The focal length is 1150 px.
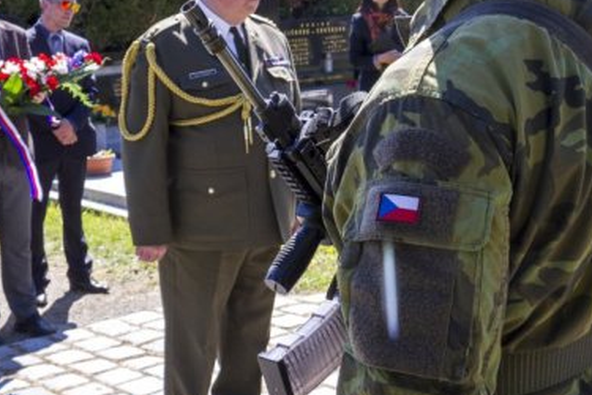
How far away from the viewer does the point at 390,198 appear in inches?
65.5

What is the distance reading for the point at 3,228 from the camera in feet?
22.8

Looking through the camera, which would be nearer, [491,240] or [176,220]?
[491,240]

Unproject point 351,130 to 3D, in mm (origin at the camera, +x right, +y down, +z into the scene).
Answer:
(88, -107, 1834)

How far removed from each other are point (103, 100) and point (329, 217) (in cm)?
1253

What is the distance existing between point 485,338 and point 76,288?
6641mm

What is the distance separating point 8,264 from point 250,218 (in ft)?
8.96

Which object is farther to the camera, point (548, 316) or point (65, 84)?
point (65, 84)

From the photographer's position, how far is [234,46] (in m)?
4.76

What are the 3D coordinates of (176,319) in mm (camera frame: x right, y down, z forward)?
(-492, 500, 4731)

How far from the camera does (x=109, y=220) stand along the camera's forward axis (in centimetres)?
1006

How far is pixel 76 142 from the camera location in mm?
8010

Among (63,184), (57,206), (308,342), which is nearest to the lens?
(308,342)

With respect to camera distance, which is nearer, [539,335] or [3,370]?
[539,335]

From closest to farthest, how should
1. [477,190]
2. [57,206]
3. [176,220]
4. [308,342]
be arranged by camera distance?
[477,190], [308,342], [176,220], [57,206]

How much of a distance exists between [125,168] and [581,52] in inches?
126

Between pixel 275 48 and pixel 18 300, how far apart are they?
9.27 feet

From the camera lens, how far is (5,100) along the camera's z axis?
680 cm

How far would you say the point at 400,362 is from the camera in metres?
1.67

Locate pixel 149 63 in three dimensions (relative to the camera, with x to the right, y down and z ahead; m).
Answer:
(-0.60, -0.55, 4.68)

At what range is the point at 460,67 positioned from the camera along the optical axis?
5.63 feet

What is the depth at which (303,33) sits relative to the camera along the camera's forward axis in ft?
56.3

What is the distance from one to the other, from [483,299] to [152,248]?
3098mm
